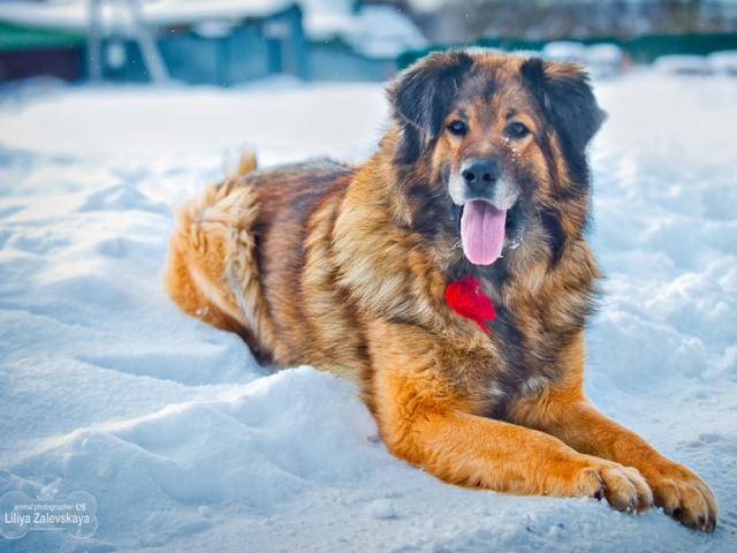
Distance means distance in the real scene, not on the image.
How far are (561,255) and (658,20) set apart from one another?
15969 mm

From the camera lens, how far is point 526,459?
8.34ft

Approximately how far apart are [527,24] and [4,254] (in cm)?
1609

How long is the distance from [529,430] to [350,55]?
2240 centimetres

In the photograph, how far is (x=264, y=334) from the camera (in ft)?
12.9

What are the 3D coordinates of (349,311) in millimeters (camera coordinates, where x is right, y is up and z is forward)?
(-94, -174, 3406)

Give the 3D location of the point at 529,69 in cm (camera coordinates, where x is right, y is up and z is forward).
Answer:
(71, 91, 305)

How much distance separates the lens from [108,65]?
25875 millimetres

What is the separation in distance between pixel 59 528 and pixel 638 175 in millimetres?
5761

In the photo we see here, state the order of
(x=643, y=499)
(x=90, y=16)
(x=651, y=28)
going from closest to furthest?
(x=643, y=499) < (x=651, y=28) < (x=90, y=16)

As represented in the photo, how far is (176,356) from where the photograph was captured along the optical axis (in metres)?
3.41

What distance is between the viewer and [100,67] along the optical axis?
83.4ft

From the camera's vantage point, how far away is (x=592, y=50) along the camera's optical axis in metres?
14.8

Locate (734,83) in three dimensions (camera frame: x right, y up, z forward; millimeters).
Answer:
(6341, 3345, 11953)

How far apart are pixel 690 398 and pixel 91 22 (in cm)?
2621

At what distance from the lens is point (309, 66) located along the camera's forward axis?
24.7 metres

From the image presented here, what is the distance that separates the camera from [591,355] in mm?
3625

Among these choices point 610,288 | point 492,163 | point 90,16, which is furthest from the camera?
point 90,16

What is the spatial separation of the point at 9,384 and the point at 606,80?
44.6 feet

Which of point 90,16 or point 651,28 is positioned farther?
point 90,16

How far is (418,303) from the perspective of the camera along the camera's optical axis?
10.1 ft

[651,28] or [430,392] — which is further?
[651,28]
